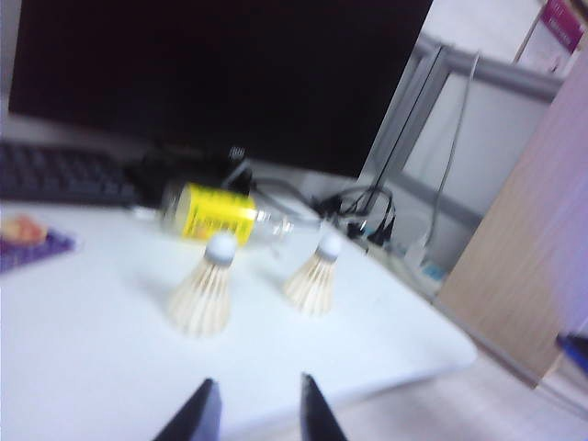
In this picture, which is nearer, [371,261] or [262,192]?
[371,261]

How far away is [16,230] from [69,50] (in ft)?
0.625

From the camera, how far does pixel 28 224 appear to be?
408 millimetres

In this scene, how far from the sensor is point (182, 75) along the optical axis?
508mm

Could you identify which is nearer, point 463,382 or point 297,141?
point 463,382

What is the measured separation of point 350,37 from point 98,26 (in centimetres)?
33.9

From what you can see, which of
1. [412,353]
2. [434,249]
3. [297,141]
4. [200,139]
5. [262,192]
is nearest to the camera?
[412,353]

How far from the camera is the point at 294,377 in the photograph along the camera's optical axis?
368 millimetres

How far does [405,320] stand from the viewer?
544 millimetres

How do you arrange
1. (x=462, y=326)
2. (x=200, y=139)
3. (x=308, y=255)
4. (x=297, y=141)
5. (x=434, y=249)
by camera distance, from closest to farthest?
(x=200, y=139)
(x=308, y=255)
(x=297, y=141)
(x=462, y=326)
(x=434, y=249)

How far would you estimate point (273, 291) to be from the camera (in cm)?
48.1

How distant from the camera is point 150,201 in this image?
1.761 ft

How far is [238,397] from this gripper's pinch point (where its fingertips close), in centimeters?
25.2

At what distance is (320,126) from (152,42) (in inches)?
11.16

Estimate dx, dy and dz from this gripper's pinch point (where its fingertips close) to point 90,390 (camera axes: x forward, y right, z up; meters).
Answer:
(0.185, -0.132, -0.075)

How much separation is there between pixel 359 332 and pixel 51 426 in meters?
0.311

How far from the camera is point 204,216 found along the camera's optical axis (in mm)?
498

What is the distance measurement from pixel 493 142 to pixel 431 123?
0.154 metres

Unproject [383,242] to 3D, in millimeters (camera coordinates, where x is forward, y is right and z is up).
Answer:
(854, 168, -42)

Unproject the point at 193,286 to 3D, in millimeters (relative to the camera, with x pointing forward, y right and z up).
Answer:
(367, -95, -57)

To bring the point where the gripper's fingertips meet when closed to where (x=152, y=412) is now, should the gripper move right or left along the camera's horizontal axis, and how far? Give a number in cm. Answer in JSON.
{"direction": "left", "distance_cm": 9.1}

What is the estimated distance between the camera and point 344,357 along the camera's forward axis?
0.421 metres

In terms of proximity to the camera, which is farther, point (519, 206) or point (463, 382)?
point (519, 206)

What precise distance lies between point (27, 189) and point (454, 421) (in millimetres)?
537

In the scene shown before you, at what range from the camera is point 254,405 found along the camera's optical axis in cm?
32.3

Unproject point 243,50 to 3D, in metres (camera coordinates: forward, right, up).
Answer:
(0.532, -0.074, 0.218)

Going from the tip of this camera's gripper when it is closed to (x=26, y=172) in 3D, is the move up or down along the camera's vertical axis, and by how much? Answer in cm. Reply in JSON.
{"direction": "up", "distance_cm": 9.1}
